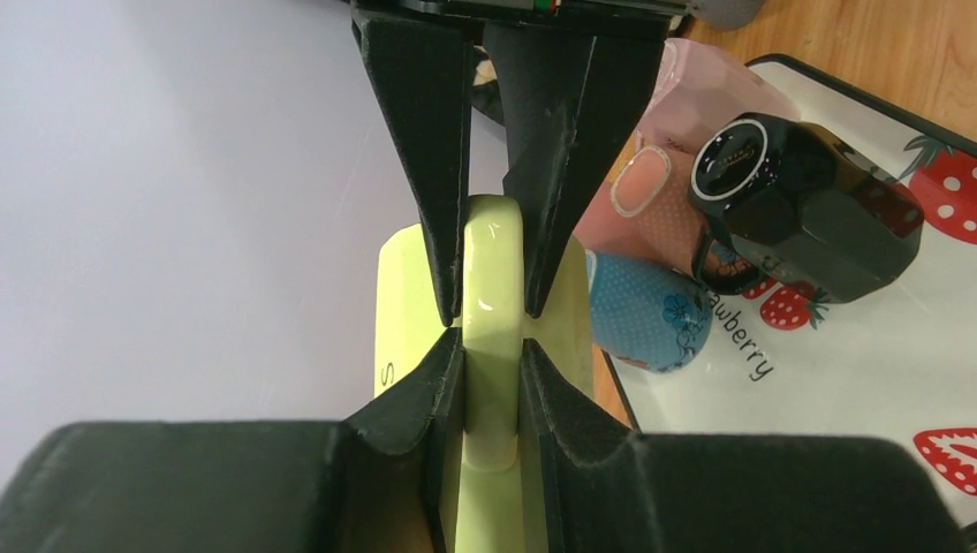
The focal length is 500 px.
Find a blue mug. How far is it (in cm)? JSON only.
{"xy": [649, 302], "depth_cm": 35.0}
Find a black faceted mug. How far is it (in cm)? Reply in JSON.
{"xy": [812, 213], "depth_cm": 24.5}
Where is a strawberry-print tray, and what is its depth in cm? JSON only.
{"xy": [860, 369], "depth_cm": 27.6}
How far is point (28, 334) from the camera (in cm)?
49.4
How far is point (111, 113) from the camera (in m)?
0.531
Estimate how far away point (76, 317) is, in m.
0.512
